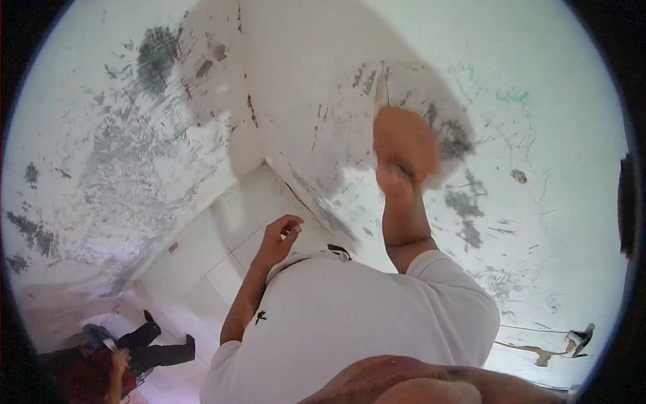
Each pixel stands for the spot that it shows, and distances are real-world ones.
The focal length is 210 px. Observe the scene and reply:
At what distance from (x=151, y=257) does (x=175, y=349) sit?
2.363 ft

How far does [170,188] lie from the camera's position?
0.87 meters

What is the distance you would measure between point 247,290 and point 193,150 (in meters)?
0.74

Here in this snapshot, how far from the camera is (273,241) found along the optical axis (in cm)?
45.4

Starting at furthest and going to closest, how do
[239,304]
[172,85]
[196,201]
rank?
[196,201] > [172,85] > [239,304]

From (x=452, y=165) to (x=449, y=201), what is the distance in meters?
0.09

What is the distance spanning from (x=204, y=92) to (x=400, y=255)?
82.6cm

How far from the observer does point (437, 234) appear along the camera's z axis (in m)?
0.48

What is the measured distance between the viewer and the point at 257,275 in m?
0.43

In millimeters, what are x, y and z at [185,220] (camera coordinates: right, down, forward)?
(-927, 105, 1227)

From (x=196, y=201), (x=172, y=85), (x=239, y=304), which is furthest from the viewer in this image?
(x=196, y=201)

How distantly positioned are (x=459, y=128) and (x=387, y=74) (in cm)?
15.3

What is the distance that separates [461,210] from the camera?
368 mm

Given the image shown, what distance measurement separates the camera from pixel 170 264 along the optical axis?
128.7 centimetres

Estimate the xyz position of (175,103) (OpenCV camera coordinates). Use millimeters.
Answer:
(-508, -361, 544)

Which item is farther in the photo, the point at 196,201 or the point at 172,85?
the point at 196,201

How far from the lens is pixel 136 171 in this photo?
59.3 cm

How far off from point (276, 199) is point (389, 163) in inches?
55.96

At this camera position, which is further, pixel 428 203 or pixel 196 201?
pixel 196 201

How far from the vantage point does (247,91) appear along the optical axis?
779 mm

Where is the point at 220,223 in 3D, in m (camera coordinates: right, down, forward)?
(-0.723, 0.134, 1.416)

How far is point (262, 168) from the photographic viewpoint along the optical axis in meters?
1.54
